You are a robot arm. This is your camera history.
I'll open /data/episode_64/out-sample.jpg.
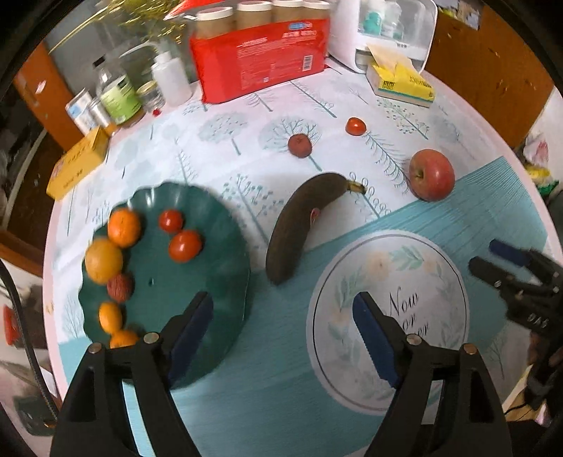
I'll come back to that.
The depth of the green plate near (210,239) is 224 millimetres.
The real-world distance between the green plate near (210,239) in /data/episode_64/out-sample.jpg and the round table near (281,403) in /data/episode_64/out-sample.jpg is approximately 185 millimetres.
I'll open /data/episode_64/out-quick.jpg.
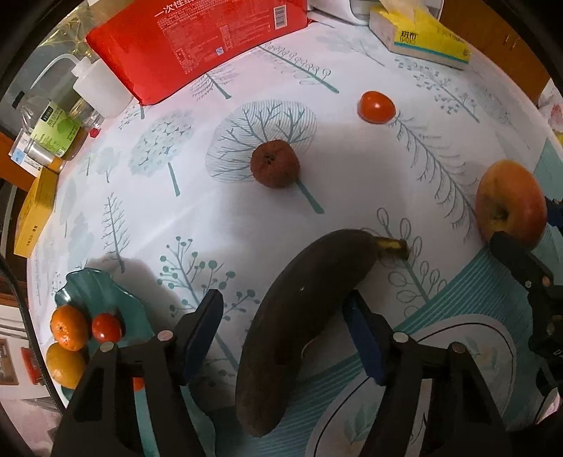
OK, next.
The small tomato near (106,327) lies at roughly 116 millimetres from the camera.
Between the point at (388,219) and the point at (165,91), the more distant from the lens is the point at (165,91).
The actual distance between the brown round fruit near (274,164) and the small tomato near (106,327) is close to 173 millimetres.
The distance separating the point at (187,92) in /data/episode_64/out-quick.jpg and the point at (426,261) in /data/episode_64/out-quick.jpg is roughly 293 millimetres.
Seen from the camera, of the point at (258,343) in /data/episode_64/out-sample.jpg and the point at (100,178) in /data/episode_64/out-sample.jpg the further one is the point at (100,178) in /data/episode_64/out-sample.jpg.
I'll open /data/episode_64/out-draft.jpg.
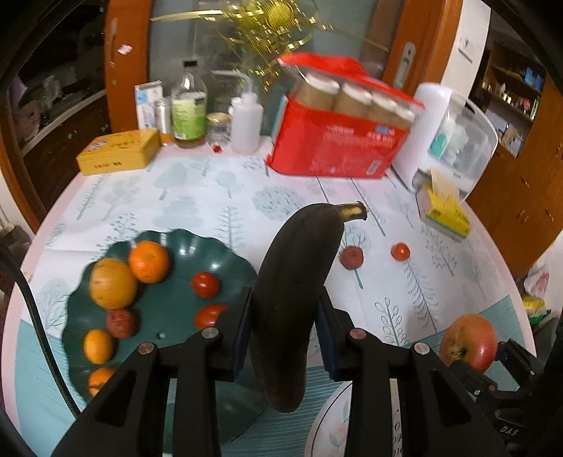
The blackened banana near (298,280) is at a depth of 102 millimetres.
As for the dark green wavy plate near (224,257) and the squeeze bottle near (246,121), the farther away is the squeeze bottle.
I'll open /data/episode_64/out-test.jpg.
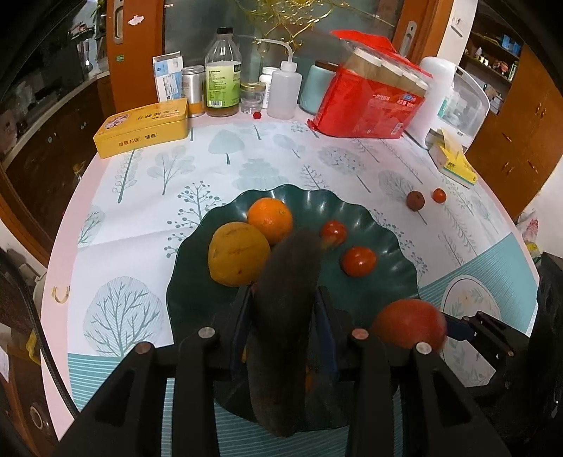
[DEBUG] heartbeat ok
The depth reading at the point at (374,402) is 44 millimetres.
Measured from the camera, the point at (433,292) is 222 millimetres away.
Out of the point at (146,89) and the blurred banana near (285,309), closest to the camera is the blurred banana near (285,309).
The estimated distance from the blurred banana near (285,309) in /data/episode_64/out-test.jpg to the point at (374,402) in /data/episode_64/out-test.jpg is 64 millimetres.
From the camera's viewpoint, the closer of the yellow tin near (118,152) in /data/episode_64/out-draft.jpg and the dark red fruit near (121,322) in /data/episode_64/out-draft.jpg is the dark red fruit.
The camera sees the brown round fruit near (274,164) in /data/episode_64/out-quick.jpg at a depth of 124 millimetres.
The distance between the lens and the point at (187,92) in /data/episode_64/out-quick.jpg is 199 millimetres.
